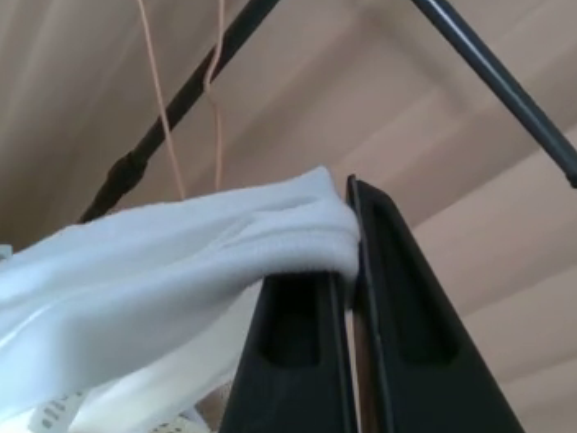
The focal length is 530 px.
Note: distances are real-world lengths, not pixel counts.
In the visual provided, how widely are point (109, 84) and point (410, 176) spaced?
0.503 meters

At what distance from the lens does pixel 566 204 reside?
0.692m

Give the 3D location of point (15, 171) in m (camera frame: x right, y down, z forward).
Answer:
(-0.533, -0.088, 1.046)

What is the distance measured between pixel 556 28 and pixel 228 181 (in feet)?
1.725

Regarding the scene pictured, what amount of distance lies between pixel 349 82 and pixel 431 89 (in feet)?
0.349

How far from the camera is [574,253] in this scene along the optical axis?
0.736 meters

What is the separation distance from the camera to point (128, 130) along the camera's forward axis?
2.911 feet

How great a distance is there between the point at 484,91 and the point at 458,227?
0.205 meters

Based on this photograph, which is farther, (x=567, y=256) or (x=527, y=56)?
(x=567, y=256)

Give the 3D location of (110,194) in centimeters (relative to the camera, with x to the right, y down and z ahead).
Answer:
(-21.5, -2.7, 65.1)

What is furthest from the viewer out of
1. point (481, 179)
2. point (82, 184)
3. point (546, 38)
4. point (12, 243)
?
point (12, 243)

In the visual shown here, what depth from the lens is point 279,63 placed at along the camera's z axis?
2.337 ft

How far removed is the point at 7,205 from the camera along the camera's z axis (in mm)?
1146

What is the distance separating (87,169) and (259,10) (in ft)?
2.168

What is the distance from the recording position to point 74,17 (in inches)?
30.06

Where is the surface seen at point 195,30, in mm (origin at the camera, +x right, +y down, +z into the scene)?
(-126, -254, 731)

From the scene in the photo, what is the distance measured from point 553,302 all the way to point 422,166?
0.995 feet

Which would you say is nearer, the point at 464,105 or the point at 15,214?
the point at 464,105

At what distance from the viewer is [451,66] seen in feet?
2.108

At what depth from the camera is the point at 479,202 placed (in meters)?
0.728

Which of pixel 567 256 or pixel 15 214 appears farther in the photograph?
pixel 15 214

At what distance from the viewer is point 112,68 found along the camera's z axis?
0.845 metres

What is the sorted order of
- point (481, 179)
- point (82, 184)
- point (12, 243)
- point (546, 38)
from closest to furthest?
point (546, 38) → point (481, 179) → point (82, 184) → point (12, 243)
